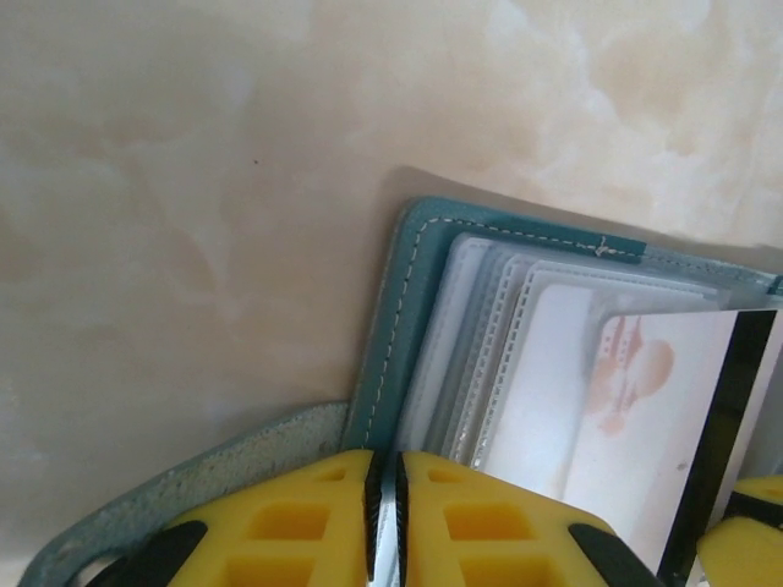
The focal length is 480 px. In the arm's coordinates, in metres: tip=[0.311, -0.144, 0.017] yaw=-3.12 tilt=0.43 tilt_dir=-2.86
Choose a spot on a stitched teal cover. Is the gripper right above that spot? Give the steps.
Stitched teal cover: at (431, 225)
Spot straight below the gripper: (387, 473)
Gap right in the picture ≈ 0.008 m
Gap up in the picture ≈ 0.048 m
Picture right, in the arm's axes = (cos(yaw), sin(yaw)) = (cos(-3.12), sin(-3.12)) = (-1.000, -0.022)
Picture up, in the arm's axes = (-sin(yaw), cos(yaw)) = (0.022, -1.000)
Move = gap right · picture right + gap up · picture up = 0.008 · (-1.000, -0.022) + 0.048 · (0.022, -1.000) = (-0.007, -0.048) m
Goal = tip + move = (0.311, -0.144) + (-0.007, -0.048) = (0.304, -0.192) m
Distance to move = √((-0.007)² + (-0.048)²) = 0.049 m
Lined up (within 0.02 m)? 0.049 ≥ 0.02, so no
